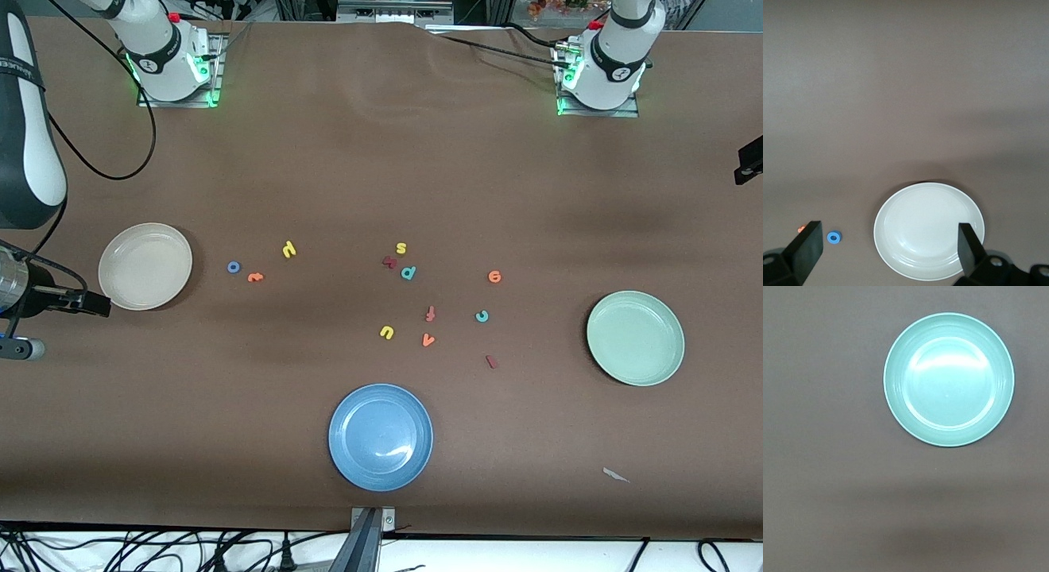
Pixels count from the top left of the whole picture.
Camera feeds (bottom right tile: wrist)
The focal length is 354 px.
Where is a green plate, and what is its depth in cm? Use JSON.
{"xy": [948, 378], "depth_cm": 54.7}
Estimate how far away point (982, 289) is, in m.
0.530
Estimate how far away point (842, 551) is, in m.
0.601
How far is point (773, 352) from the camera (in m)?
0.541
